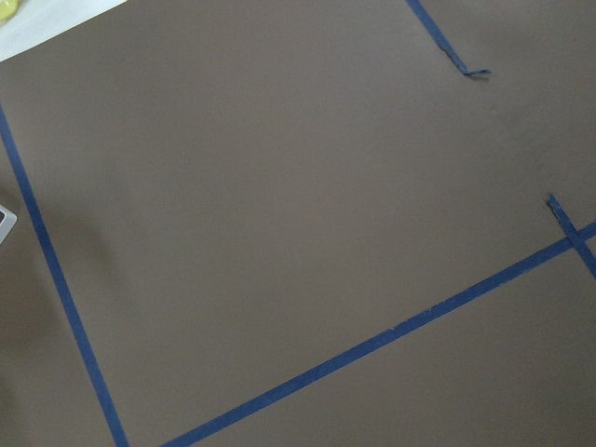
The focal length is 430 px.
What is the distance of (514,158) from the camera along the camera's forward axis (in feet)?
1.206

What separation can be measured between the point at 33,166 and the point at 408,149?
342 millimetres

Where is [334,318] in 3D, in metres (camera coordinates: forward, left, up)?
(0.352, -0.030, -0.075)

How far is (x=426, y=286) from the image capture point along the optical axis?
35.2 centimetres

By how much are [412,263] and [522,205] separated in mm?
104

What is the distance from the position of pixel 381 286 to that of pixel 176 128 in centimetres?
23.2

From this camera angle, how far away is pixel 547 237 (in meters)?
0.352

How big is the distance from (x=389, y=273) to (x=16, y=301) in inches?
12.66

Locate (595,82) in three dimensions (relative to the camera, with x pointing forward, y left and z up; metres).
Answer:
(0.376, -0.259, 0.125)

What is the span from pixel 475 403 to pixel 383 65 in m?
0.295

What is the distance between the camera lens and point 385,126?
382 mm

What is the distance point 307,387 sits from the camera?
343mm

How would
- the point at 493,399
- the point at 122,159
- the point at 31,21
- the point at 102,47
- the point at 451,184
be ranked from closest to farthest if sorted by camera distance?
the point at 493,399
the point at 451,184
the point at 122,159
the point at 102,47
the point at 31,21

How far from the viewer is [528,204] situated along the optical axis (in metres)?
0.359

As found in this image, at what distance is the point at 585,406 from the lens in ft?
1.066

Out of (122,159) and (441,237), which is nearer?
(441,237)

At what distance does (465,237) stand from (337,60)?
195 millimetres

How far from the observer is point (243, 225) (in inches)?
14.73

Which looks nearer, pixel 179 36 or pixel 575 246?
pixel 575 246

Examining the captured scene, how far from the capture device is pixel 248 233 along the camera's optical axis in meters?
0.372

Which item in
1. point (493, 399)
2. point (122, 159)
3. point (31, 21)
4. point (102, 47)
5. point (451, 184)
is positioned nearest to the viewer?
point (493, 399)

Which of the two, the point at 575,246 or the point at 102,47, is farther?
the point at 102,47

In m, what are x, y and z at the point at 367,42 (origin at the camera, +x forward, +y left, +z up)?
(0.401, -0.064, 0.170)
